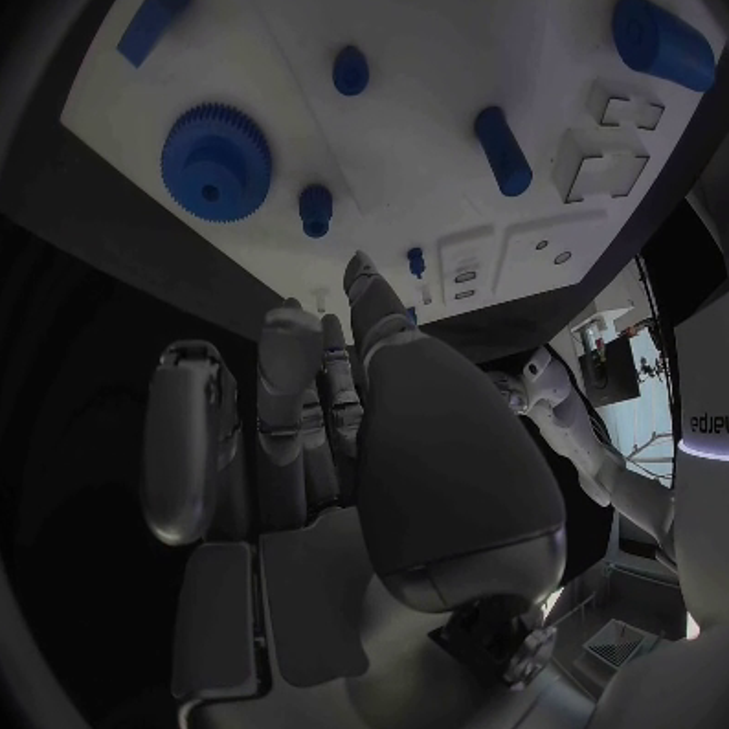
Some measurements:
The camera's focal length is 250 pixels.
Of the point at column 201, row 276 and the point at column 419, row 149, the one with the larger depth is the point at column 201, row 276.
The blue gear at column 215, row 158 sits 89 mm from the camera.
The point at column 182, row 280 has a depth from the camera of 190 mm.
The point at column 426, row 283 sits 255 mm from the camera.
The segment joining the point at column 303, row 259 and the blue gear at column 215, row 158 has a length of 112 mm.
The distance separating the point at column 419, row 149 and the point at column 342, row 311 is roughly 194 mm.
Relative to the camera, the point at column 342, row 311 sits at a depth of 290 mm.
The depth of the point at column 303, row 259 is 199 mm.
